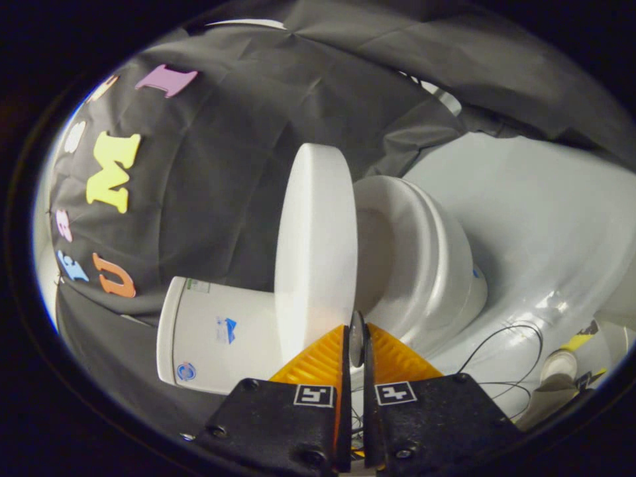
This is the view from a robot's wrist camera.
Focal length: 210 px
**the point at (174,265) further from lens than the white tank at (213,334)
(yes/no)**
yes

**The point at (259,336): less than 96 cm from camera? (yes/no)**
yes

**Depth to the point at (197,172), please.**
78.8 cm

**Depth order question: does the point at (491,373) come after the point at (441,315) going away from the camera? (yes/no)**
yes

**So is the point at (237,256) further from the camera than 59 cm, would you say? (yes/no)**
yes

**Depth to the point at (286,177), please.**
95.1 cm

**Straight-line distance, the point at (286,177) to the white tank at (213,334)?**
79.5 cm

